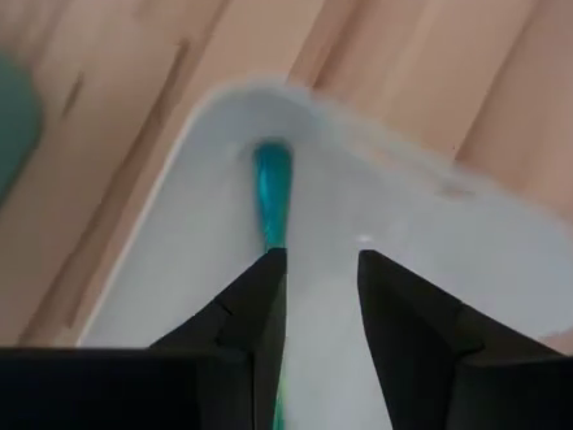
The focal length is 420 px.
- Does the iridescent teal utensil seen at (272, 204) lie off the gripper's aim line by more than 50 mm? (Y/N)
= N
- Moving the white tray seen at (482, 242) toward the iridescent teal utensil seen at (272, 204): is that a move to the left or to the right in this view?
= left
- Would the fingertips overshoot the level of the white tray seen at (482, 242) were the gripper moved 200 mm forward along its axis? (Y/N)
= Y
